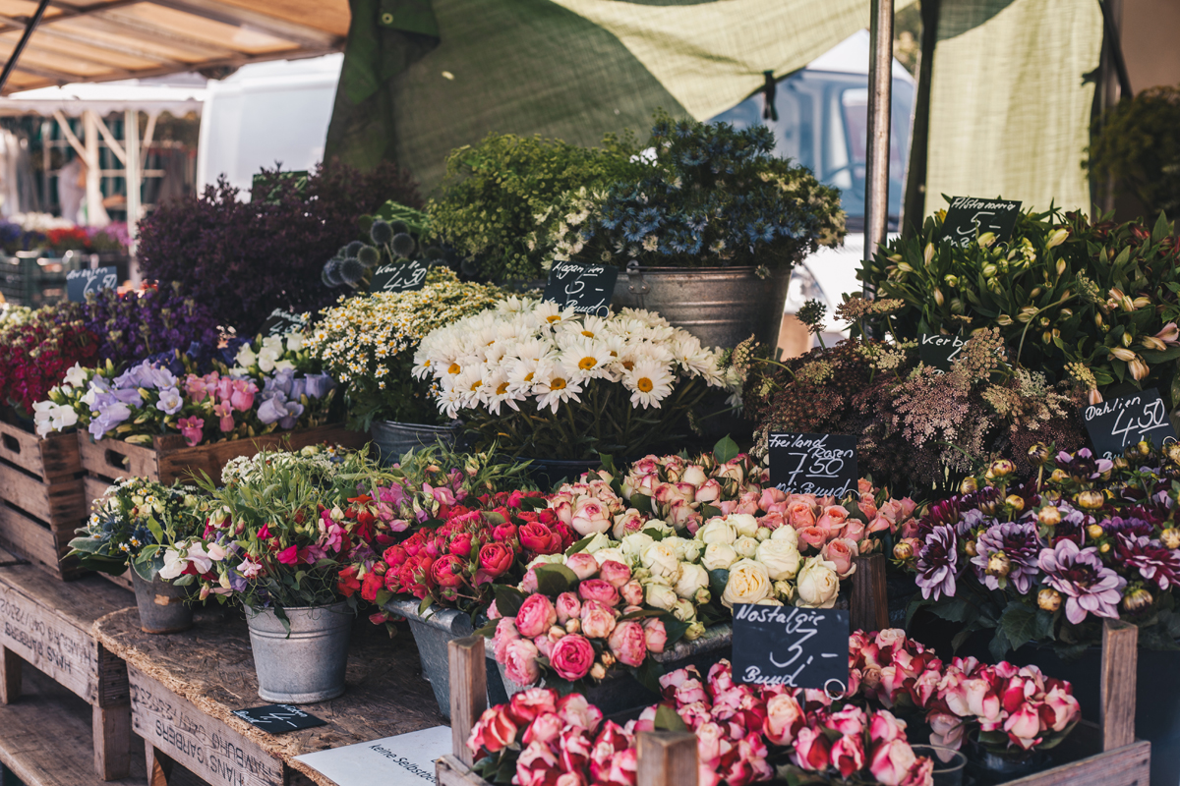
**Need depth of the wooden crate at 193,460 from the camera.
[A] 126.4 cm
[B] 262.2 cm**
[B]

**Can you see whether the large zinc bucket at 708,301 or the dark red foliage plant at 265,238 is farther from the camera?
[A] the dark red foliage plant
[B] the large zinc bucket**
[A]

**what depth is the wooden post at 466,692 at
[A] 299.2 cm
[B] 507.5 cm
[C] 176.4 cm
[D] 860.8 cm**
[C]

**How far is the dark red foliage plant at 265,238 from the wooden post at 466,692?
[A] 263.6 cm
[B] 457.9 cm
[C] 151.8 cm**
[C]

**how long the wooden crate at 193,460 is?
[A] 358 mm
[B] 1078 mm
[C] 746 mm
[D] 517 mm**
[D]

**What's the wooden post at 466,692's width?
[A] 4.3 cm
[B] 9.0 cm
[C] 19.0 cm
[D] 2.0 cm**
[A]

